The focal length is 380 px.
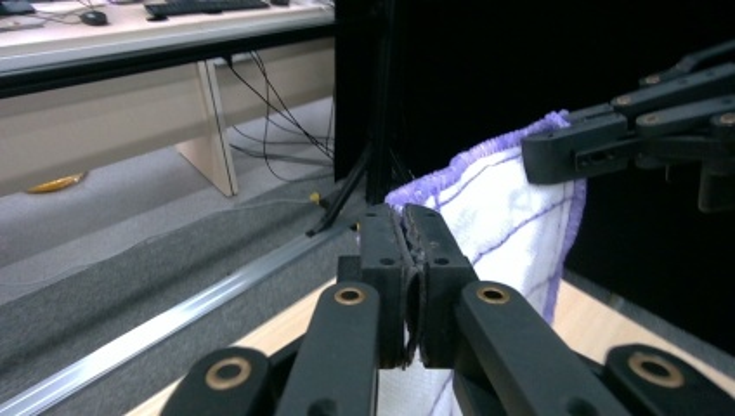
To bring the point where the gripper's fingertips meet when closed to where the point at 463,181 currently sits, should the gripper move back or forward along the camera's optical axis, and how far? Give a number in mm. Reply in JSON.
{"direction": "forward", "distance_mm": 45}

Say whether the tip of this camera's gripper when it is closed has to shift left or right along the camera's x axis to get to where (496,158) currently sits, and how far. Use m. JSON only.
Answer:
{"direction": "right", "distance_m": 0.047}

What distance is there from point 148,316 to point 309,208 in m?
0.723

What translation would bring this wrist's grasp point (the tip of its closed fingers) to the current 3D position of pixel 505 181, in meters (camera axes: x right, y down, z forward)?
(0.051, -0.019, 0.052)

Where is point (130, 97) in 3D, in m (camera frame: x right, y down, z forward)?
(-0.790, -0.369, 1.246)

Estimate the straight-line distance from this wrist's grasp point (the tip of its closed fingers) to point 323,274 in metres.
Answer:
1.282

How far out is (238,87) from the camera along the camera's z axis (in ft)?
4.847

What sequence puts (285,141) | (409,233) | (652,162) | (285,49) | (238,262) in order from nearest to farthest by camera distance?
(409,233) → (652,162) → (238,262) → (285,49) → (285,141)

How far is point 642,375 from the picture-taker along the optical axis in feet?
0.169

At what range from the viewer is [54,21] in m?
0.960

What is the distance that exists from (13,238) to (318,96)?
1.330m

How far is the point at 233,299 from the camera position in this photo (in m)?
1.247

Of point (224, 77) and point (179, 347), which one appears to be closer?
point (179, 347)

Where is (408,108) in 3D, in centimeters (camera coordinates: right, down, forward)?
(14.4, -35.6, 133.8)

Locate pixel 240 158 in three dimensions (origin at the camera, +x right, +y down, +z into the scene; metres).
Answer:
(-0.658, -0.257, 1.938)

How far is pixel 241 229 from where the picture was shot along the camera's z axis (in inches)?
59.71

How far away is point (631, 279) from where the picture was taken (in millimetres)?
877

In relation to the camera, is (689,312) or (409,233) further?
(689,312)

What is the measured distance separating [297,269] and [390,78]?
74.6 cm

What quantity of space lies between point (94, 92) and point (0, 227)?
77.0 centimetres

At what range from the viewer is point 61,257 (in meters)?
1.346

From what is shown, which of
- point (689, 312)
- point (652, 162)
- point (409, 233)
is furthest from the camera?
point (689, 312)

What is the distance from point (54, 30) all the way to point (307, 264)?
96.4 cm

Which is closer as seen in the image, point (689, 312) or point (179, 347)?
point (689, 312)

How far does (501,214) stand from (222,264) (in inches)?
53.32

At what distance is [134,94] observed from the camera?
1.246 metres

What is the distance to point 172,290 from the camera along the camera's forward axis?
1264mm
